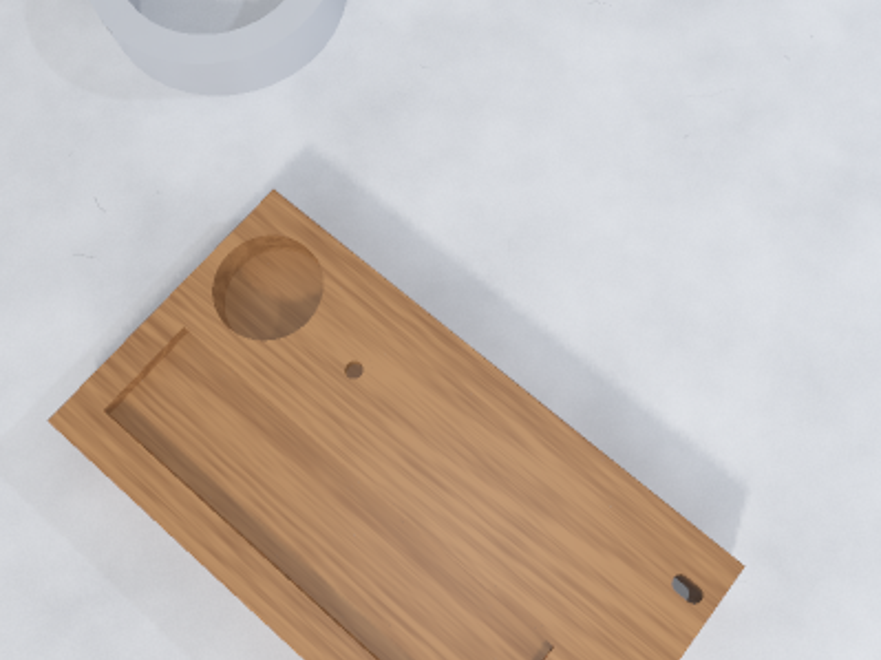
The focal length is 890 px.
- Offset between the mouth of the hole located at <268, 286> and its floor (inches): 0.6
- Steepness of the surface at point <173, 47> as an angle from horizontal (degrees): 1
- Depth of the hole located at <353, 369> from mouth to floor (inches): 0.2
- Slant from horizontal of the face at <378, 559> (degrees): 0
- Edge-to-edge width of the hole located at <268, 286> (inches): 1.6
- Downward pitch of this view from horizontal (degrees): 74
